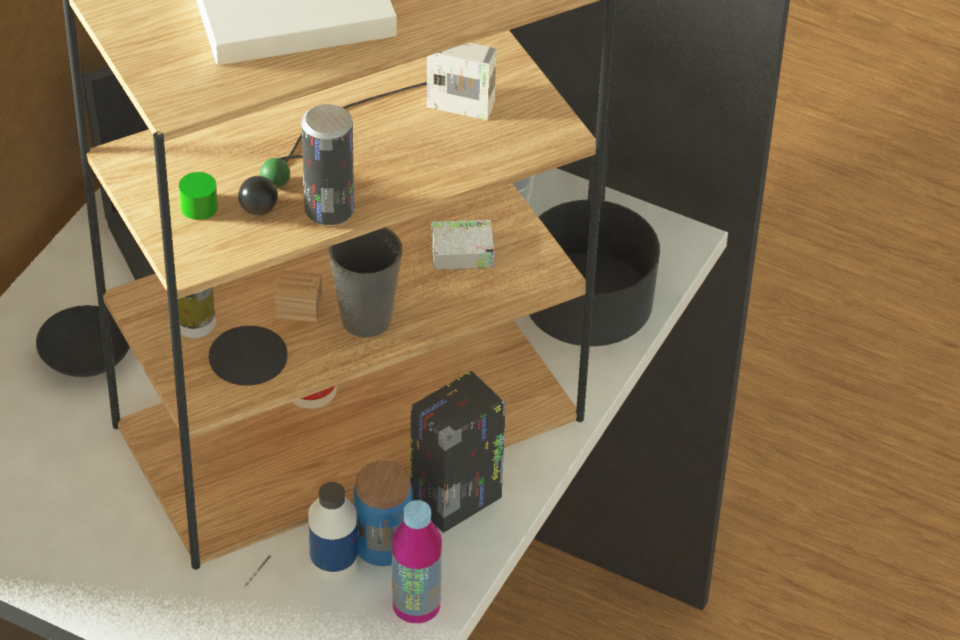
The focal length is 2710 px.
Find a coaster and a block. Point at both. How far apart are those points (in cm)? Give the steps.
Coaster: pixel (248, 355), depth ≈ 305.5 cm
Block: pixel (298, 295), depth ≈ 307.7 cm
Gap across the image ≈ 8.7 cm
Depth gap = 307.7 − 305.5 = 2.2 cm
Distance = √(gap across the image² + depth gap²) = √(8.7² + 2.2²) = 9.0 cm
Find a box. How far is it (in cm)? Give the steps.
Position in the image: (457, 450)
Edge pixels: (411, 451), (503, 452)
Span in the image = √((503 − 411)² + (452 − 451)²) = 92 px
Actual span ≈ 10.8 cm
Distance from the camera = focal length × actual span ÷ span in the image = 2710 × 10.8 ÷ 92 = 318.1 cm
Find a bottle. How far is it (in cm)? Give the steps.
Position in the image: (332, 533)
Edge pixels: (309, 531), (356, 531)
Span in the image = 356 − 309 = 47 px
Actual span ≈ 5.4 cm
Distance from the camera = focal length × actual span ÷ span in the image = 2710 × 5.4 ÷ 47 = 311.4 cm
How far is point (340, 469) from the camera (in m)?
3.240
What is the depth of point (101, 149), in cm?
296.3
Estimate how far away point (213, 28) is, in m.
2.723
